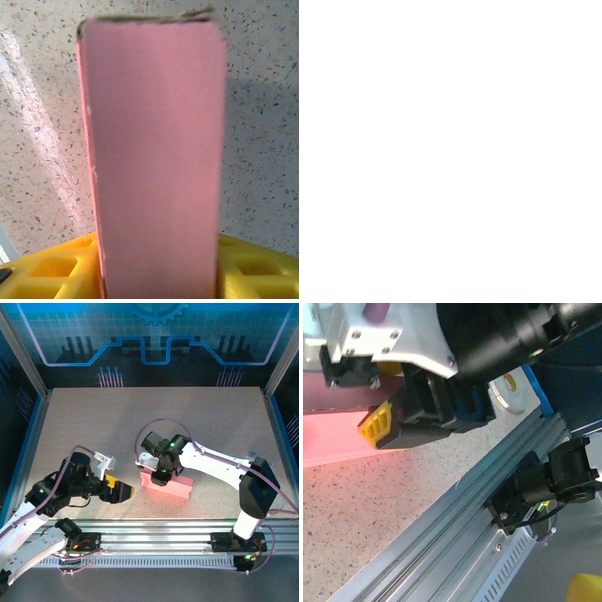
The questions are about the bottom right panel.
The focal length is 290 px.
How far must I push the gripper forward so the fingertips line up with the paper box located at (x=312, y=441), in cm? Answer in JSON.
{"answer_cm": 15.0}
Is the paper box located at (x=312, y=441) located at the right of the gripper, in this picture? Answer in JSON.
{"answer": false}
